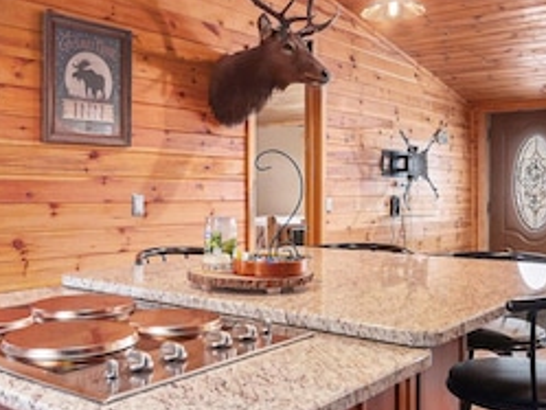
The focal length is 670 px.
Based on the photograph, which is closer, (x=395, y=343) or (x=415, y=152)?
(x=395, y=343)

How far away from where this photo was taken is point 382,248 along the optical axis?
3212mm

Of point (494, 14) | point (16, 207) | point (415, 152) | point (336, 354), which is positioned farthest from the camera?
point (415, 152)

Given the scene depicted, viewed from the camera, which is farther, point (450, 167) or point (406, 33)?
point (450, 167)

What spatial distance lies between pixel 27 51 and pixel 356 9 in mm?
2886

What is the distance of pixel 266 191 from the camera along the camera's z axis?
28.0 ft

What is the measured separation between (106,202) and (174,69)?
0.92 m

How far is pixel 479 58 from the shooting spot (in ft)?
19.4

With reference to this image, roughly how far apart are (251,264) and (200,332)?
49cm

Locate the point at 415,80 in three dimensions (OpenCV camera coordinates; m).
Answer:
(1.30, -1.16, 6.20)

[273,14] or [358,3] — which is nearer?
[273,14]

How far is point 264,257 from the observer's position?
1.92 m

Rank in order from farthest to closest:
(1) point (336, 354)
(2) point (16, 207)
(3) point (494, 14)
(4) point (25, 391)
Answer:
1. (3) point (494, 14)
2. (2) point (16, 207)
3. (1) point (336, 354)
4. (4) point (25, 391)

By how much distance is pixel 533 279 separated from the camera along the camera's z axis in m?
2.20

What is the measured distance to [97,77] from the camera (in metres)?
3.33

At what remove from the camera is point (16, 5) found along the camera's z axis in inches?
117

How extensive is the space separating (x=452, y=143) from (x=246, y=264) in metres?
5.54

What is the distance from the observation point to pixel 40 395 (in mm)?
989

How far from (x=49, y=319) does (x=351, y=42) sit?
167 inches

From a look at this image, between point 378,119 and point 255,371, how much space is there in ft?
15.2

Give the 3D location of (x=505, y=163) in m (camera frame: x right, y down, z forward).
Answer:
(2.51, -0.46, 7.39)

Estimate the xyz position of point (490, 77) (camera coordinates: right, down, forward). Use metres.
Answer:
(2.04, -1.21, 6.41)

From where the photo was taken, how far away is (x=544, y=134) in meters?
7.14
